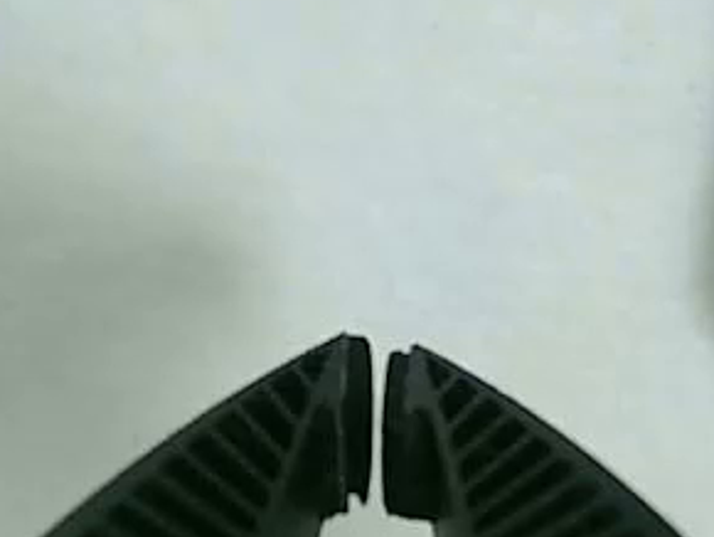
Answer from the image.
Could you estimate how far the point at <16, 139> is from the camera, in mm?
about 145 millimetres
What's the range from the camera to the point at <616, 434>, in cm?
about 17.7 centimetres
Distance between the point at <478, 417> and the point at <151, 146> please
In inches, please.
about 2.4 inches
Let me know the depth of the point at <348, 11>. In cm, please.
about 14.5 centimetres
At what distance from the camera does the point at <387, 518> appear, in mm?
about 177 millimetres
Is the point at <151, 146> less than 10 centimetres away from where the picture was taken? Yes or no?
no
